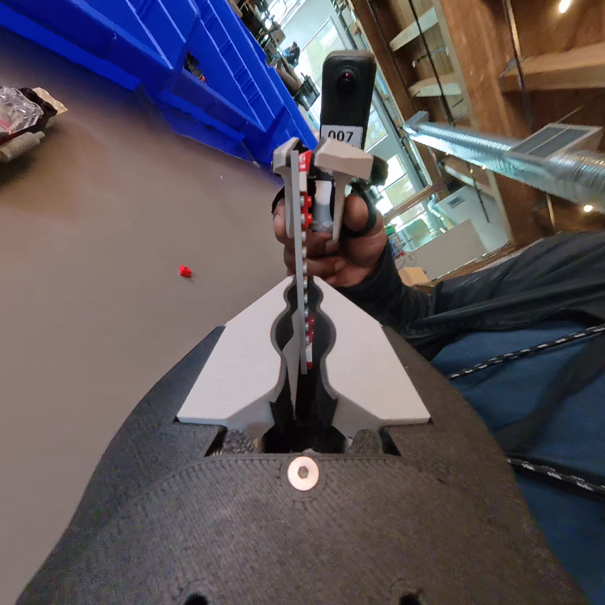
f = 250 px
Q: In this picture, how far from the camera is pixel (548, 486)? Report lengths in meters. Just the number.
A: 0.17
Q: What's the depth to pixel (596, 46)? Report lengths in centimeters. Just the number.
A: 256
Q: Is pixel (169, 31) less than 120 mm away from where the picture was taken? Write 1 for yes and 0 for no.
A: 0
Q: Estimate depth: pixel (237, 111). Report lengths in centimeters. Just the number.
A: 37
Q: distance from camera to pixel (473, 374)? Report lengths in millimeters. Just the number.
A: 246
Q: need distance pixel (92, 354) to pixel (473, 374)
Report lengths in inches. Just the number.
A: 12
